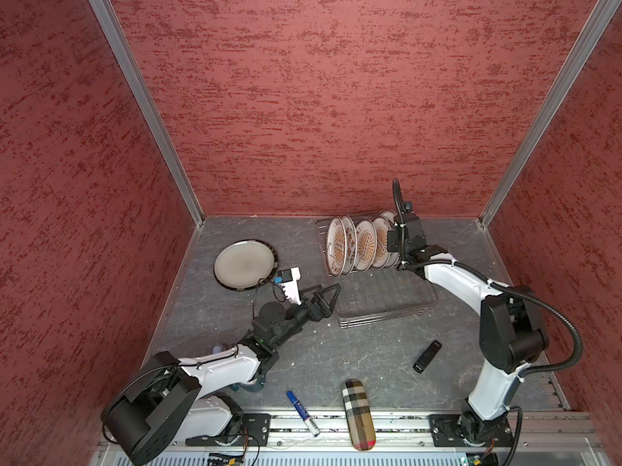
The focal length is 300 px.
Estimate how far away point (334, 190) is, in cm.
117.2
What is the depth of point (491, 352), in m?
0.528
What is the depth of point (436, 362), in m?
0.874
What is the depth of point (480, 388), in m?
0.625
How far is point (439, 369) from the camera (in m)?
0.863
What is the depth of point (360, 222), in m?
1.059
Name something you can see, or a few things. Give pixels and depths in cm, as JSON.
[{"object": "white grey line plate", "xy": [243, 264], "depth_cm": 106.3}, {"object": "dark rimmed cream plate", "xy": [243, 265], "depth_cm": 106.2}, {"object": "black usb stick", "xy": [420, 365], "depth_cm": 83.7}]
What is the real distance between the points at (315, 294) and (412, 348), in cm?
39.4
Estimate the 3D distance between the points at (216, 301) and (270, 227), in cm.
36.9
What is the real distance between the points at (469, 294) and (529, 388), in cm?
49.4
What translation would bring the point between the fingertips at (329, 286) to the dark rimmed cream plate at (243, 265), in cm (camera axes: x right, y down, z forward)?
-30.6, -4.0, 26.5
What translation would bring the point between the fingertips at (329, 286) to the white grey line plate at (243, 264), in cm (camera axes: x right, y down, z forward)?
-30.7, -4.1, 26.6
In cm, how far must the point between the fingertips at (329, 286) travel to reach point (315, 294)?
10.3
